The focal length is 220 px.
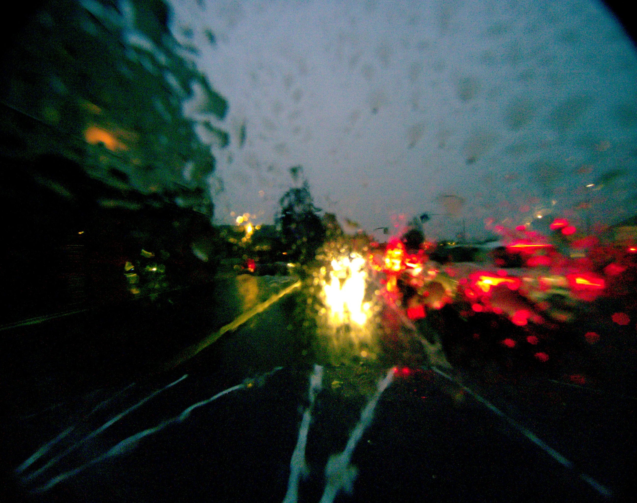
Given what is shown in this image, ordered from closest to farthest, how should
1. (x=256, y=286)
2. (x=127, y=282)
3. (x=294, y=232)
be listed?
1. (x=127, y=282)
2. (x=256, y=286)
3. (x=294, y=232)

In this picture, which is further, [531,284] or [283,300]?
[283,300]

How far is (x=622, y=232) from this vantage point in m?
33.5

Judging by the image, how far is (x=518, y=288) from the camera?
3.59 metres

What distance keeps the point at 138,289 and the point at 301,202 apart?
27.4 m

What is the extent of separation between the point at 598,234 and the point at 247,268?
6128 cm

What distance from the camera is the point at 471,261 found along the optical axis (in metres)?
4.18

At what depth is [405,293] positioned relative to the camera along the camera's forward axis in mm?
8706

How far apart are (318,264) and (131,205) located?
2521 centimetres

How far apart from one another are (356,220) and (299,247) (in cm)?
1449

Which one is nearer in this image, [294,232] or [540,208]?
[540,208]

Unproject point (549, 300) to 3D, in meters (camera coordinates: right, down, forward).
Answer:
(3.59, 0.73, 3.50)

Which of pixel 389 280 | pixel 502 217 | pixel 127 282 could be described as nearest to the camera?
pixel 127 282

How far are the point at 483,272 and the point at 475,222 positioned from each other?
1076 inches

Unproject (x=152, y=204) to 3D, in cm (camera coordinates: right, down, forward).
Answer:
(-584, -174, 782)

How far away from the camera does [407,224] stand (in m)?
36.4

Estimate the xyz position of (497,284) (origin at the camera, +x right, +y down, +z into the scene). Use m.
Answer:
(2.97, 0.51, 3.74)

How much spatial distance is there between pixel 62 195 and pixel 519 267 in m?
9.31

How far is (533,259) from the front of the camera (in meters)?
3.68

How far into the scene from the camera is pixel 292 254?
103ft

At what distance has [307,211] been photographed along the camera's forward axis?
33185 mm

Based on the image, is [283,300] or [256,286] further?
[256,286]

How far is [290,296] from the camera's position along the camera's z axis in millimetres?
8585
